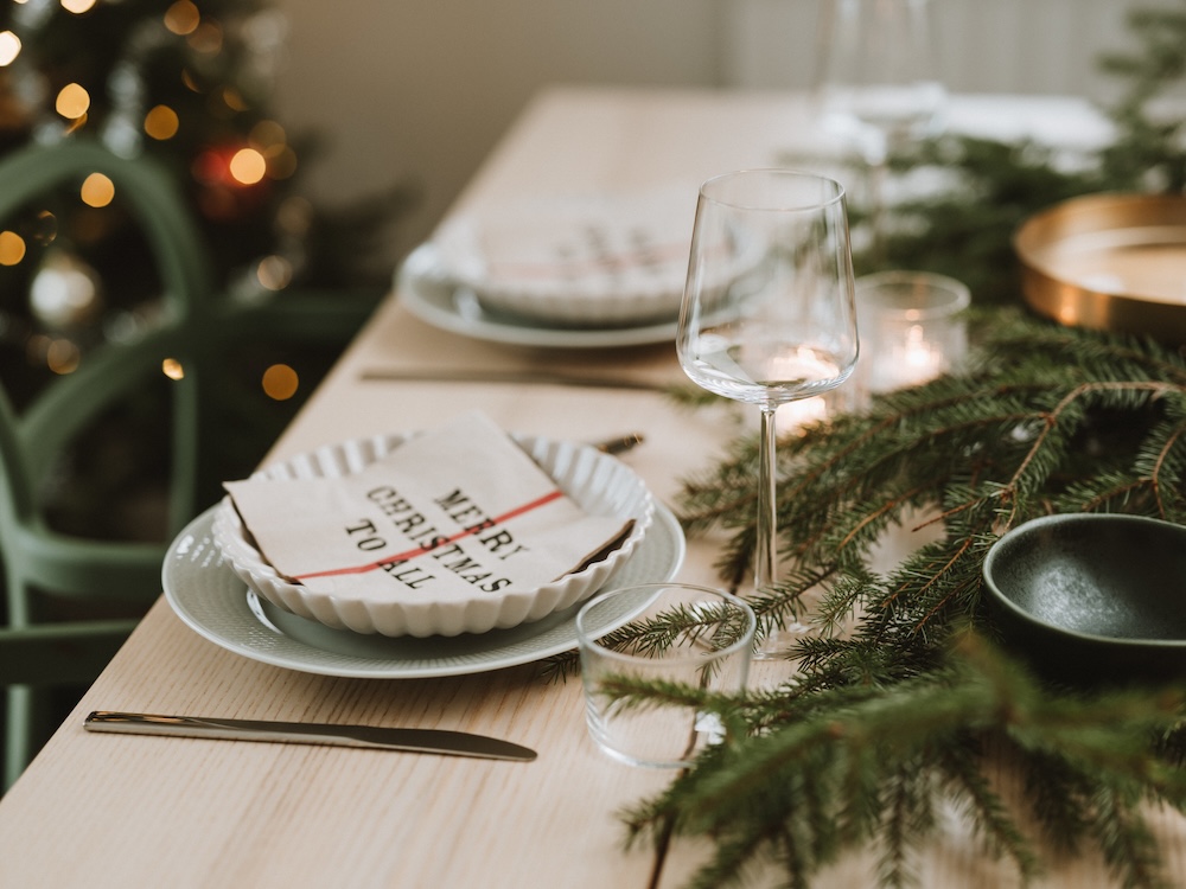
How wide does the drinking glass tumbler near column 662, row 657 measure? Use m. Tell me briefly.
Probably around 0.081 m.
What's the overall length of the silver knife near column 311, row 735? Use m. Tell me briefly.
Around 0.207 m long.
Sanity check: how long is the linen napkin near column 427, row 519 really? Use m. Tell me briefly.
Around 0.197 m long.
